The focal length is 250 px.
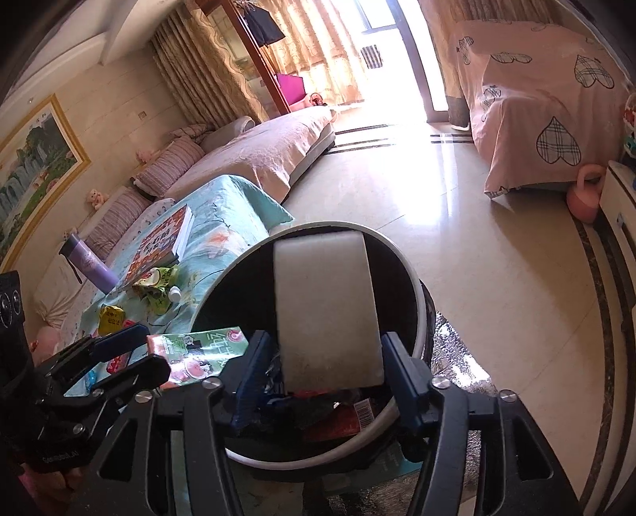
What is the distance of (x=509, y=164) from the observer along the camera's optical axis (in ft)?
2.053

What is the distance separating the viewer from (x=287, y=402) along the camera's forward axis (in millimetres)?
194

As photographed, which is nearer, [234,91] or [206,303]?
[206,303]

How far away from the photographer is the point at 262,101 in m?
2.121

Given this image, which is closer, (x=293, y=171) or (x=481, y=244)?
(x=481, y=244)

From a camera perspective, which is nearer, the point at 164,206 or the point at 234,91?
the point at 164,206

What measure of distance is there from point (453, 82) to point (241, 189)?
1.589m

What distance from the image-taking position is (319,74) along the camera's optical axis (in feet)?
8.514

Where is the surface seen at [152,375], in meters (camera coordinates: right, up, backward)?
(-0.094, -0.057, -0.102)

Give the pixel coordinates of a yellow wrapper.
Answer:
[111, 318]

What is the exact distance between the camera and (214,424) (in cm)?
5.8

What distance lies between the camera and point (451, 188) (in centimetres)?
98.2

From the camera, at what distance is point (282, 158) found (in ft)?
4.179

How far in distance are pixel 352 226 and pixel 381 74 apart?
10.921 ft

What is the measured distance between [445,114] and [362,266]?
2.099m

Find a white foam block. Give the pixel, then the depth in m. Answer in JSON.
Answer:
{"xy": [326, 310], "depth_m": 0.114}

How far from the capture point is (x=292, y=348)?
4.34 inches

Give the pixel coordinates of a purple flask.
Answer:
[90, 264]

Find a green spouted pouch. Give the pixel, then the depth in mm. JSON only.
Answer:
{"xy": [157, 288], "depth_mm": 291}

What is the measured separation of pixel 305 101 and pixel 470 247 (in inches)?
117.62

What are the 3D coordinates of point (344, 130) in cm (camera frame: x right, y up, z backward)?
(20.0, 136.5, -206.3)
